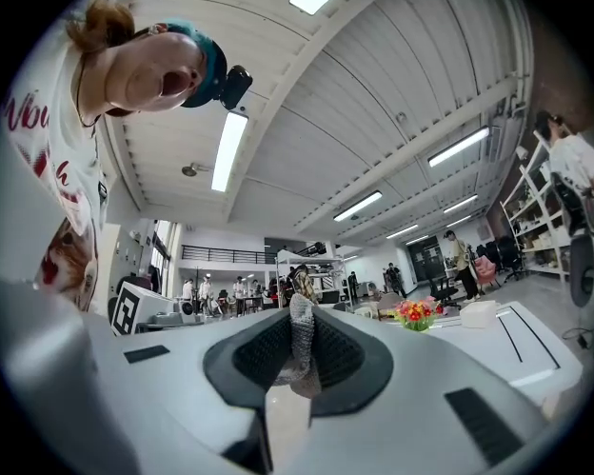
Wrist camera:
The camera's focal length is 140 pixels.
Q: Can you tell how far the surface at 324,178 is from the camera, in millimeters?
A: 2534 millimeters.
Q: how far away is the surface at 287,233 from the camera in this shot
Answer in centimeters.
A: 425.9 centimeters.
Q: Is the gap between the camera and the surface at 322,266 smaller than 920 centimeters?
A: Yes.
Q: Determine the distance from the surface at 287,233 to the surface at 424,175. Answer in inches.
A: 151.1 inches.
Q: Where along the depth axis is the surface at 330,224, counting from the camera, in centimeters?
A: 443.1 centimeters.
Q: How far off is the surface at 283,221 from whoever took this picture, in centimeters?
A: 398.2 centimeters.
